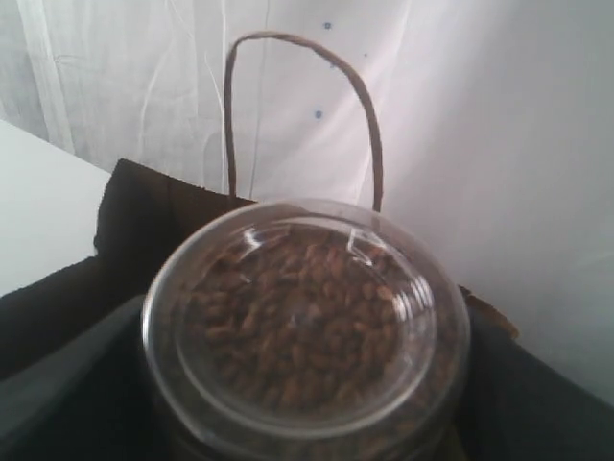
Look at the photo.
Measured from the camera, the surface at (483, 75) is 430 millimeters away.
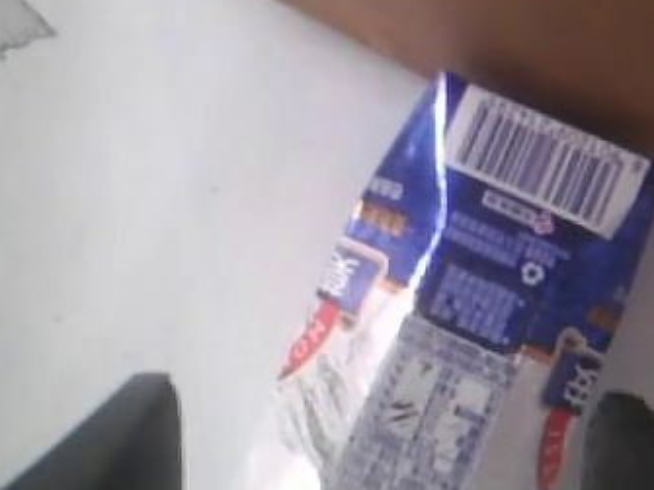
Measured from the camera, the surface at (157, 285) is 207 millimeters away.
